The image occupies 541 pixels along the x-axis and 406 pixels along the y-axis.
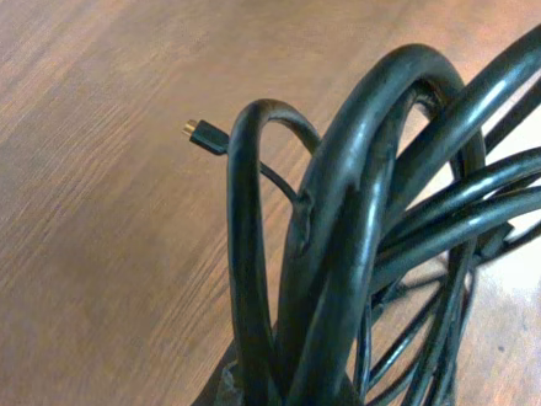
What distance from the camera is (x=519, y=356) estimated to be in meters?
0.33

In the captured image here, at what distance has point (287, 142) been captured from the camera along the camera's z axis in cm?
39.0

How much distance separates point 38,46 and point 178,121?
0.18 metres

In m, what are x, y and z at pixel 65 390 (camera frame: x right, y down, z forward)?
(-0.171, 0.157, 0.338)

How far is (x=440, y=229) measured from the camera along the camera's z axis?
92 mm

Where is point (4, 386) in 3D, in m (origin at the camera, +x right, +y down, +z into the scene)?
(-0.223, 0.154, 0.341)

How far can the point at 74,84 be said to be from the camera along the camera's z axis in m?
0.42

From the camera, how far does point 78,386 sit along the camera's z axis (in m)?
0.34

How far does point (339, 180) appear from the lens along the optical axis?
67mm

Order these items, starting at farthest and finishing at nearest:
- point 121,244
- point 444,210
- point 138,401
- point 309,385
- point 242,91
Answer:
point 242,91 > point 121,244 > point 138,401 > point 444,210 > point 309,385

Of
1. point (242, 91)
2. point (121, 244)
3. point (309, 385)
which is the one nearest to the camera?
point (309, 385)

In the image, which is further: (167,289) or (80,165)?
(80,165)

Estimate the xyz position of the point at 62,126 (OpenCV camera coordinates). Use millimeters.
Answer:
(-207, -76, 405)

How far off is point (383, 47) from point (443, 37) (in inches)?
2.63

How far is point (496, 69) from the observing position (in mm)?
76

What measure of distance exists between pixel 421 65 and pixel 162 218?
329 millimetres

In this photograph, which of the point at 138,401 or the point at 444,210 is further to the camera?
the point at 138,401

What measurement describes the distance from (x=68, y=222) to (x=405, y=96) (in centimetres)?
37.3

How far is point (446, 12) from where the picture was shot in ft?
1.39

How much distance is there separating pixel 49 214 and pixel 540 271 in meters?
0.45

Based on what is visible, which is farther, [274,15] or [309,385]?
[274,15]

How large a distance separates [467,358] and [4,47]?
549 millimetres

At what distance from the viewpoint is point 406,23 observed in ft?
1.39
